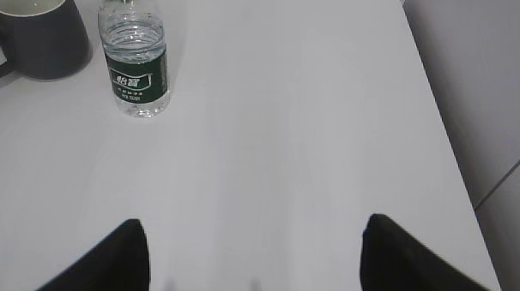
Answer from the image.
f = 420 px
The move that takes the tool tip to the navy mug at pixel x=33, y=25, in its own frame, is 8.5 inches to the left, 0.9 inches up and 13.7 inches forward.
